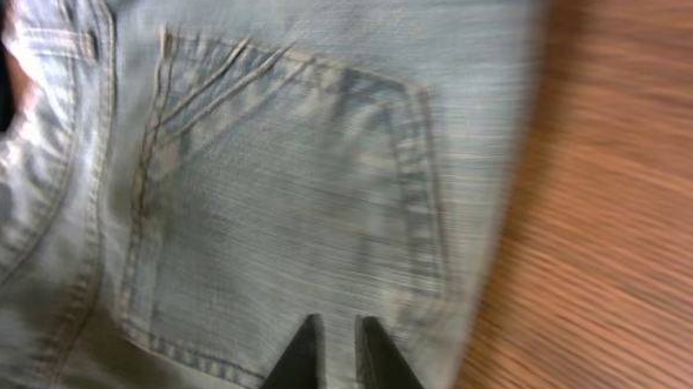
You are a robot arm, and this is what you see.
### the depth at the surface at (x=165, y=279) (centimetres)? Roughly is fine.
19cm

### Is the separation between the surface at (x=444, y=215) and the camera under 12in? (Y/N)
Y

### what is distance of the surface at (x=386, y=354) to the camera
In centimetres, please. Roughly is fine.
7cm

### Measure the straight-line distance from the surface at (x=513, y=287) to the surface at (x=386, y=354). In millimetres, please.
71mm

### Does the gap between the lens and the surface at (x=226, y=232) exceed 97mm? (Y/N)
Y

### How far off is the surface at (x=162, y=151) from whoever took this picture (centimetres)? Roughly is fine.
19cm

